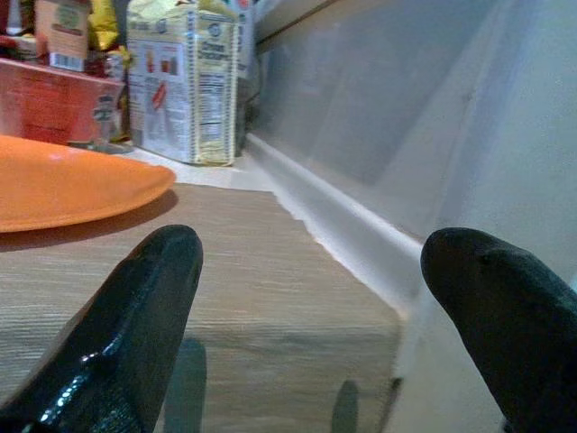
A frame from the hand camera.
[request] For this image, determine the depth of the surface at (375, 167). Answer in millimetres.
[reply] 251 mm
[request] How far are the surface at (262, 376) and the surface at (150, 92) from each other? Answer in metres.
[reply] 0.413 m
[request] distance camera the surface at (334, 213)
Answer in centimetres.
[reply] 28.3 cm
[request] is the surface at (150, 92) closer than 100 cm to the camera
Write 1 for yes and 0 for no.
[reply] 1
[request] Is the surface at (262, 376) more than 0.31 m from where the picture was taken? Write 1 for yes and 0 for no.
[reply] 0
